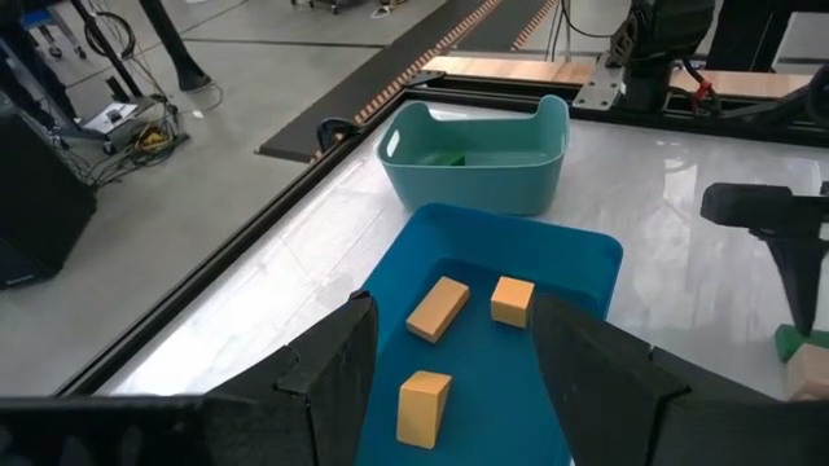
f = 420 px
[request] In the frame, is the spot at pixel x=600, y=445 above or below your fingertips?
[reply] Below.
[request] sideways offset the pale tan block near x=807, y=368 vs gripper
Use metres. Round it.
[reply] Right: 0.25 metres.
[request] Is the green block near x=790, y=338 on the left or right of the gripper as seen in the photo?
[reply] Right.
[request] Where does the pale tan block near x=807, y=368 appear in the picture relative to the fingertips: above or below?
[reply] Below.
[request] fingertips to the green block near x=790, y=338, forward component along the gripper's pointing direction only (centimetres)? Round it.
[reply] ~17 centimetres.
